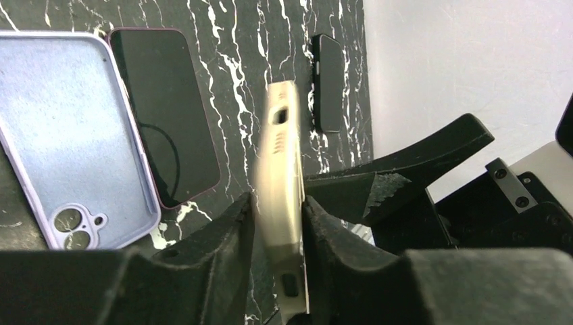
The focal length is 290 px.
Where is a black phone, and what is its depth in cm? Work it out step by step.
Position in the image: (329, 81)
Endpoints: (327, 35), (329, 132)
Span in the image = √((329 − 327)² + (132 − 35)²) = 97 px
Real span ≈ 15.0 cm
Distance from the camera = focal length × real span ÷ span in the image = 290 × 15.0 ÷ 97 = 44.8 cm
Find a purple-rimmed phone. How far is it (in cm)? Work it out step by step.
Position in the image: (165, 115)
Endpoints: (143, 28), (197, 193)
Span in the image = √((197 − 143)² + (193 − 28)²) = 174 px
Real span ≈ 14.6 cm
Distance from the camera = focal length × real span ÷ span in the image = 290 × 14.6 ÷ 174 = 24.3 cm
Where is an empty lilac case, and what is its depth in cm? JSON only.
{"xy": [61, 128], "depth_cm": 19.0}
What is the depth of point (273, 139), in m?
0.115
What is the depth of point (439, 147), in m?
0.170
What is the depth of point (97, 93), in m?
0.206
